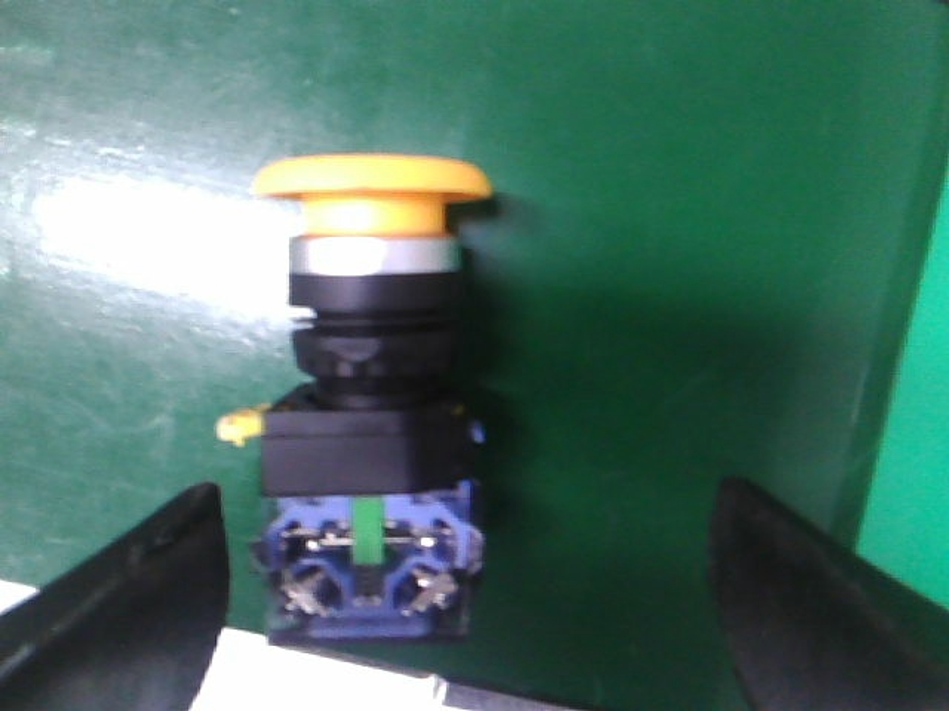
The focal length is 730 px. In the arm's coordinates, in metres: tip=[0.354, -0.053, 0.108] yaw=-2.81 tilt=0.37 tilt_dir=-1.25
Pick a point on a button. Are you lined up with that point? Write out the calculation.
Button: pixel (368, 402)
Going straight down, the gripper lands at: (488, 538)
Offset right in the picture ≈ -0.017 m
Offset up in the picture ≈ 0.023 m
Picture right, in the arm's axes = (cos(yaw), sin(yaw)) = (cos(-2.81), sin(-2.81)) = (-0.946, -0.326)
Picture up, in the arm's axes = (-sin(yaw), cos(yaw)) = (0.326, -0.946)
Move = offset right × picture right + offset up × picture up = -0.017 × (-0.946, -0.326) + 0.023 × (0.326, -0.946) = (0.024, -0.016) m
Goal = tip + move = (0.354, -0.053) + (0.024, -0.016) = (0.378, -0.069) m
Length of the move = √(0.024² + (-0.016)²) = 0.029 m
Lined up (within 0.02 m)? 0.029 ≥ 0.02, so no
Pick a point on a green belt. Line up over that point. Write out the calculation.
Green belt: pixel (668, 296)
Going straight down, the gripper lands at: (488, 538)
Offset right in the picture ≈ 0.037 m
Offset up in the picture ≈ 0.039 m
Picture right, in the arm's axes = (cos(yaw), sin(yaw)) = (cos(-2.81), sin(-2.81)) = (-0.946, -0.326)
Picture up, in the arm's axes = (-sin(yaw), cos(yaw)) = (0.326, -0.946)
Move = offset right × picture right + offset up × picture up = 0.037 × (-0.946, -0.326) + 0.039 × (0.326, -0.946) = (-0.022, -0.049) m
Goal = tip + move = (0.354, -0.053) + (-0.022, -0.049) = (0.332, -0.102) m
Length of the move = √((-0.022)² + (-0.049)²) = 0.054 m
Already lined up (within 0.02 m)? 0.054 ≥ 0.02, so no
